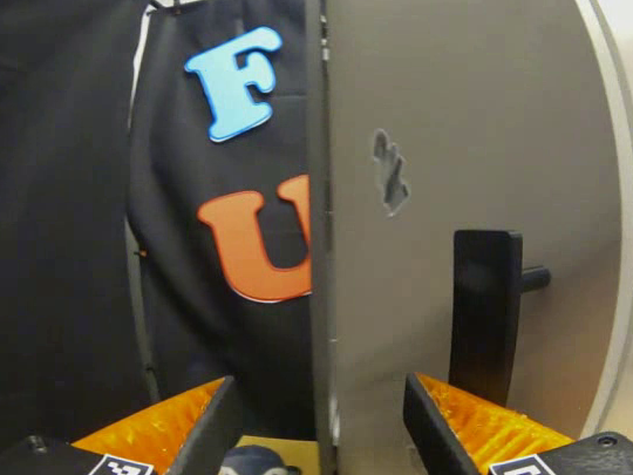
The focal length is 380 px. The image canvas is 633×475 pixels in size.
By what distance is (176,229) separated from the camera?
929 mm

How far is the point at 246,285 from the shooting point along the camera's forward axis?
935 millimetres

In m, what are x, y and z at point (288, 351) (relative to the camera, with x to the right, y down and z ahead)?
(-0.074, 0.341, 0.947)

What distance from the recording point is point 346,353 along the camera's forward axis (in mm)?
315

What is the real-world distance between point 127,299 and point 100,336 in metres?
0.14

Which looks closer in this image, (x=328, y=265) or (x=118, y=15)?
(x=328, y=265)

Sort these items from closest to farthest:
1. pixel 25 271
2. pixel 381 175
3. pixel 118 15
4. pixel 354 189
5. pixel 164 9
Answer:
pixel 381 175
pixel 354 189
pixel 25 271
pixel 118 15
pixel 164 9

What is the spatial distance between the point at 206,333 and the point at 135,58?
34.61 inches

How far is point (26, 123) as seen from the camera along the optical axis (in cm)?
56.7

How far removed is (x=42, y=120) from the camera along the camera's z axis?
1.985 feet

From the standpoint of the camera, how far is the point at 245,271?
0.93 meters

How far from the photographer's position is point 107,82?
758mm

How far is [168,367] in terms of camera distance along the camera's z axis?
3.193 ft

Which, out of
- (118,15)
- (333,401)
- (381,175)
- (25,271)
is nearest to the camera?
(381,175)

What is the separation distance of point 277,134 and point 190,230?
1.176ft

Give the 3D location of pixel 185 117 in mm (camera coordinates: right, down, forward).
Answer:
(-351, -356, 909)

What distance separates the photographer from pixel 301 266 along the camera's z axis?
0.93 metres

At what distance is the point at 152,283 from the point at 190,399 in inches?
36.65

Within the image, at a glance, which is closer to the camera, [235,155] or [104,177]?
[104,177]

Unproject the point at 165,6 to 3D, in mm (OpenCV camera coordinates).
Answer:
(-486, -811, 897)

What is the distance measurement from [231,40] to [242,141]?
343mm

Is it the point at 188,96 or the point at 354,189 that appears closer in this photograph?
the point at 354,189

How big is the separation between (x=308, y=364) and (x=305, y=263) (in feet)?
1.02
